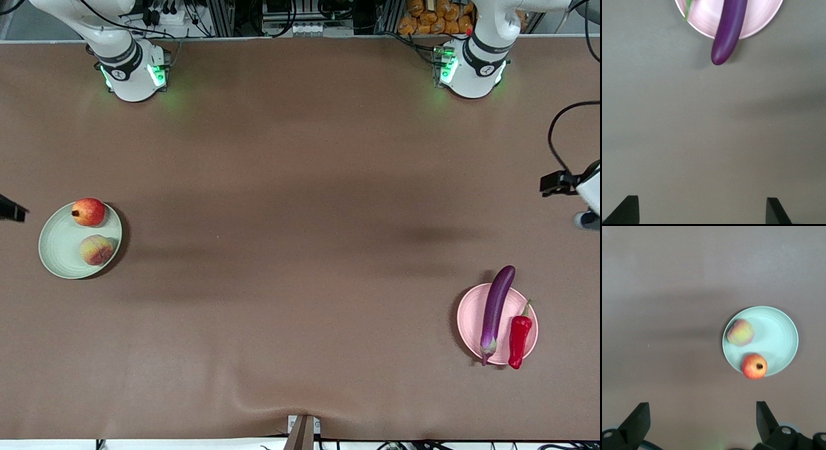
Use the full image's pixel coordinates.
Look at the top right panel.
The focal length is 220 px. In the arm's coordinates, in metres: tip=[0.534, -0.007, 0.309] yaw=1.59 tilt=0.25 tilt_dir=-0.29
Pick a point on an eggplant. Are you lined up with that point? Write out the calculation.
Eggplant: pixel (728, 25)
Where the gripper would land: (722, 109)
Error right in the image ≈ 0.015 m
Error up in the image ≈ 0.158 m
Image right, in the arm's axes = (cos(yaw), sin(yaw)) = (cos(1.59), sin(1.59)) = (-0.019, 1.000)
Image up, in the arm's axes = (-sin(yaw), cos(yaw)) = (-1.000, -0.019)
Move = error right × image right + error up × image up = 0.015 × (-0.019, 1.000) + 0.158 × (-1.000, -0.019) = (-0.158, 0.012) m
Target = tip + move = (0.534, -0.007) + (-0.158, 0.012) = (0.376, 0.005) m
Length of the move = √((-0.158)² + 0.012²) = 0.158 m
Lined up (within 0.02 m)? 0.158 ≥ 0.02, so no
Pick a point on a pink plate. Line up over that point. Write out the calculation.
Pink plate: pixel (764, 13)
Where the gripper would land: (722, 109)
Error right in the image ≈ 0.079 m
Error up in the image ≈ 0.181 m
Image right, in the arm's axes = (cos(yaw), sin(yaw)) = (cos(1.59), sin(1.59)) = (-0.019, 1.000)
Image up, in the arm's axes = (-sin(yaw), cos(yaw)) = (-1.000, -0.019)
Move = error right × image right + error up × image up = 0.079 × (-0.019, 1.000) + 0.181 × (-1.000, -0.019) = (-0.183, 0.076) m
Target = tip + move = (0.534, -0.007) + (-0.183, 0.076) = (0.351, 0.069) m
Length of the move = √((-0.183)² + 0.076²) = 0.198 m
Lined up before the move (within 0.02 m)? 0.198 ≥ 0.02, so no
